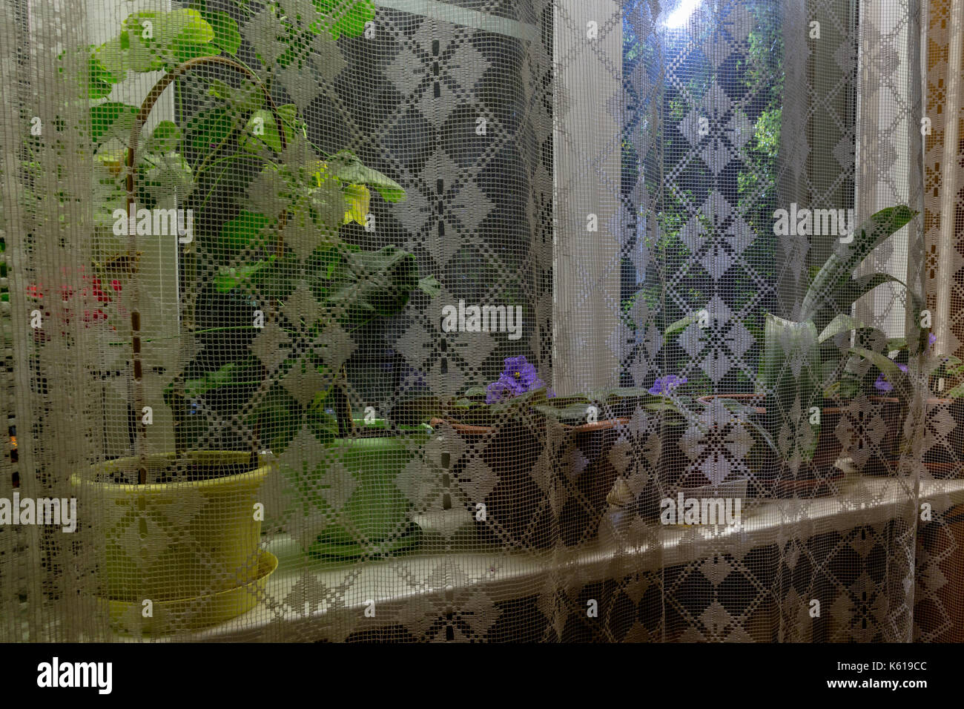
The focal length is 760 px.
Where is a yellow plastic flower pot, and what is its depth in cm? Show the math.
Location: (174, 529)
Opposite edges: (99, 535), (259, 522)
Apparent span = √((259 - 99)² + (535 - 522)²) = 161 px
True span ≈ 15.3 cm
Depth = focal length · true span / apparent span = 760 · 15.3 / 161 = 72.2 cm
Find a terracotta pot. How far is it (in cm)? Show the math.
Location: (511, 484)
Opposite edges: (480, 426), (535, 548)
Apparent span = √((535 - 480)² + (548 - 426)²) = 134 px
True span ≈ 14.3 cm
Depth = focal length · true span / apparent span = 760 · 14.3 / 134 = 81.1 cm
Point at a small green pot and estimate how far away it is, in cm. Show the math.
Location: (367, 493)
Opposite edges: (346, 558), (385, 423)
Apparent span = √((385 - 346)² + (558 - 423)²) = 141 px
True span ≈ 14.7 cm
Depth = focal length · true span / apparent span = 760 · 14.7 / 141 = 79.2 cm
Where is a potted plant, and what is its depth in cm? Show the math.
Location: (810, 371)
Opposite edges: (767, 495), (886, 208)
Apparent span = √((886 - 767)² + (495 - 208)²) = 311 px
True span ≈ 39.2 cm
Depth = focal length · true span / apparent span = 760 · 39.2 / 311 = 95.8 cm
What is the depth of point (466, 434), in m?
0.798
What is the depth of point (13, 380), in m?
0.698
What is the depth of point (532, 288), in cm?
82.4
